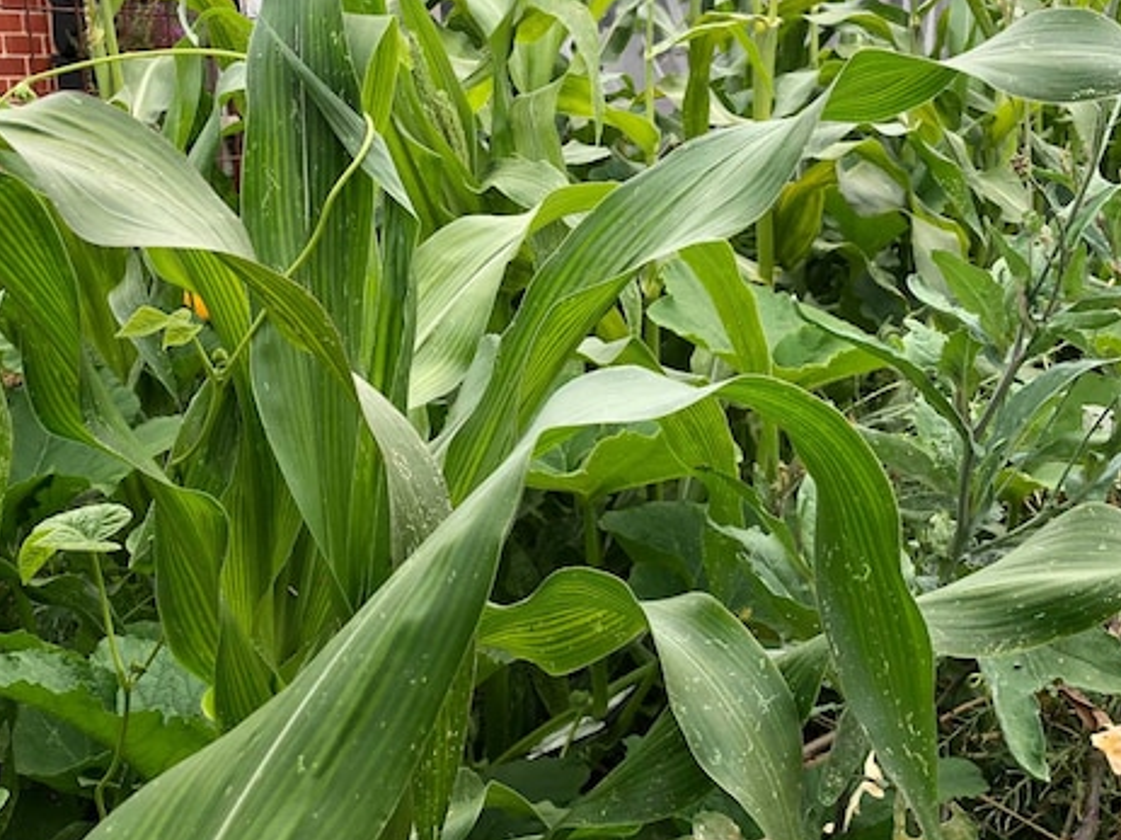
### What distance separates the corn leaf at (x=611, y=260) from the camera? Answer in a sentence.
Measured from the camera, the corn leaf at (x=611, y=260) is 123.9 cm away.

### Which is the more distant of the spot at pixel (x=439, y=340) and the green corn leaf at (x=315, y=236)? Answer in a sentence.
Between the spot at pixel (x=439, y=340) and the green corn leaf at (x=315, y=236), the object deeper in the scene is the spot at pixel (x=439, y=340).

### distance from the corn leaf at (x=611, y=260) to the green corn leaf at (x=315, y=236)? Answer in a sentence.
From the corn leaf at (x=611, y=260) to the green corn leaf at (x=315, y=236) it is 20.4 cm.

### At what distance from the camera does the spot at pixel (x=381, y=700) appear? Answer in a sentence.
In camera coordinates, the spot at pixel (x=381, y=700) has a depth of 87.0 cm.

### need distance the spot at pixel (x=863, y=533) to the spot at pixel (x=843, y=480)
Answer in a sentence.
The segment joining the spot at pixel (x=863, y=533) and the spot at pixel (x=843, y=480) has a length of 3.4 cm.

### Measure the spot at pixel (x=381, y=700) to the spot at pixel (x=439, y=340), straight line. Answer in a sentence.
The vector from the spot at pixel (x=381, y=700) to the spot at pixel (x=439, y=340) has a length of 58.1 cm.

